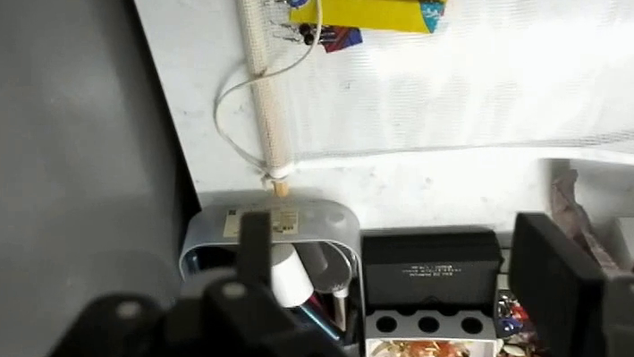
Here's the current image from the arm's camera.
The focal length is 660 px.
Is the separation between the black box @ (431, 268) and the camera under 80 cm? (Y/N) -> Y
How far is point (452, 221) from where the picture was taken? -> 58.3 cm.
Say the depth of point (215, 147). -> Around 54.1 cm.
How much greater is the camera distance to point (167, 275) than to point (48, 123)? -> 21.3 cm more distance.
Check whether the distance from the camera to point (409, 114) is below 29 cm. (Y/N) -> N
